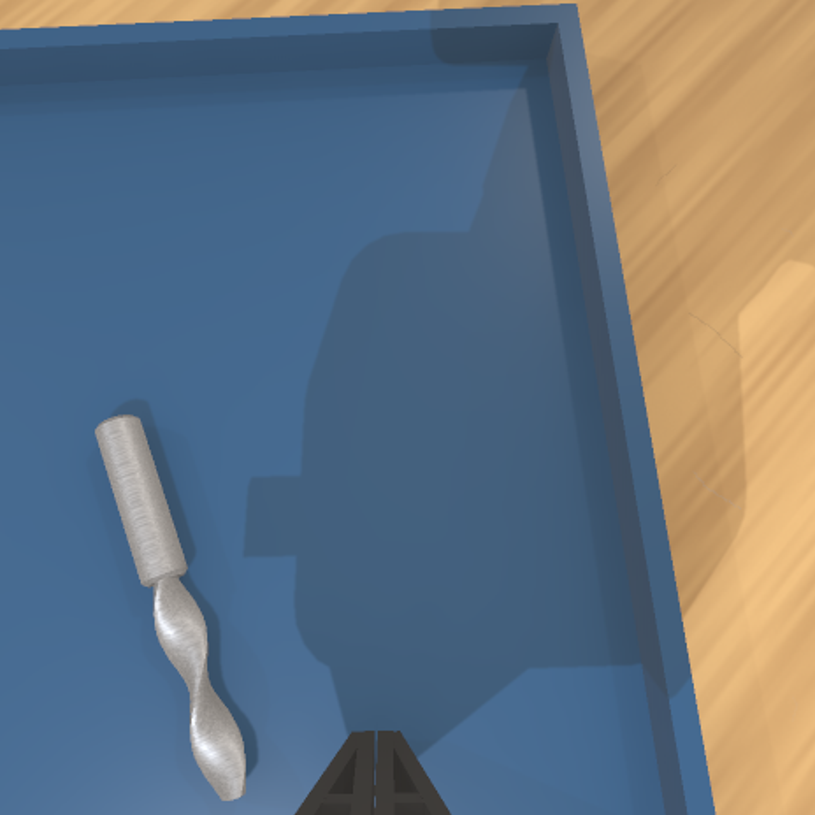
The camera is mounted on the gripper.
[INFO] left/right shift for the tray at (x=297, y=408): left 0.019 meters
[INFO] remaining stroke from the jaw tips to the drill bit at (x=173, y=599): 0.005 meters
[INFO] TCP lateral offset to the drill bit at (x=173, y=599): left 0.043 meters
[INFO] the tray at (x=297, y=408) along-axis offset from the gripper tips: 0.024 meters
[INFO] wrist-cam vertical offset from the gripper axis to the drill bit at (x=173, y=599): up 0.032 meters
